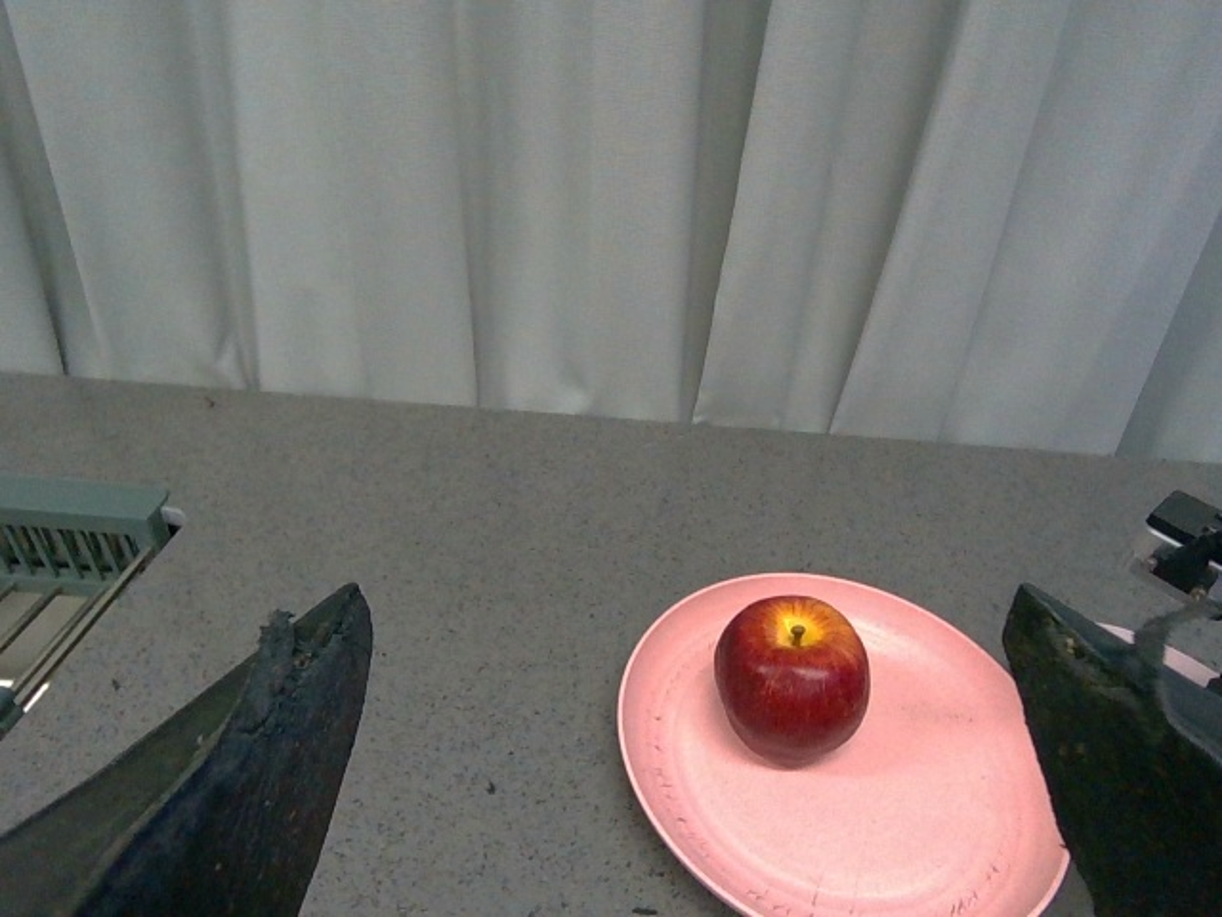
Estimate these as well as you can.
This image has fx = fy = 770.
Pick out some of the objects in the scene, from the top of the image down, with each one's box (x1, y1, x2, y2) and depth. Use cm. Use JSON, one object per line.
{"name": "white curtain", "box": [0, 0, 1222, 460], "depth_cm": 59.2}
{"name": "green dish rack", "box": [0, 476, 178, 737], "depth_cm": 59.1}
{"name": "pink plate", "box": [619, 573, 1069, 917], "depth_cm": 38.5}
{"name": "red apple", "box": [714, 596, 871, 768], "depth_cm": 36.6}

